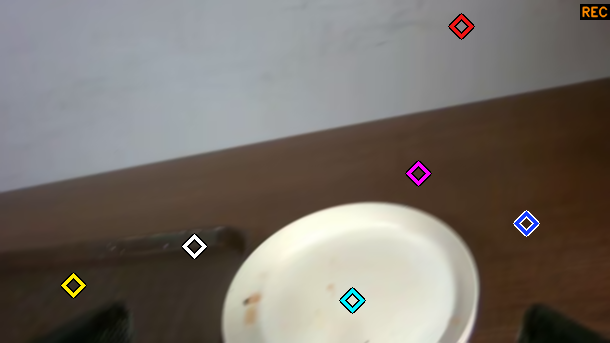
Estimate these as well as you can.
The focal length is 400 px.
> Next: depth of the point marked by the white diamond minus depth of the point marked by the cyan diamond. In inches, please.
~4.8 inches
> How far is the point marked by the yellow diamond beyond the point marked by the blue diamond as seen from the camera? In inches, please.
~2.6 inches
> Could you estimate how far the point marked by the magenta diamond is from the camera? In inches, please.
~18.1 inches
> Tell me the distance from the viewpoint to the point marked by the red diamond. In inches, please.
~21.5 inches
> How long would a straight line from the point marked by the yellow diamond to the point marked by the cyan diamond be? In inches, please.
~11.5 inches
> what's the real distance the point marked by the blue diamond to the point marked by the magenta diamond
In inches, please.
~5.4 inches
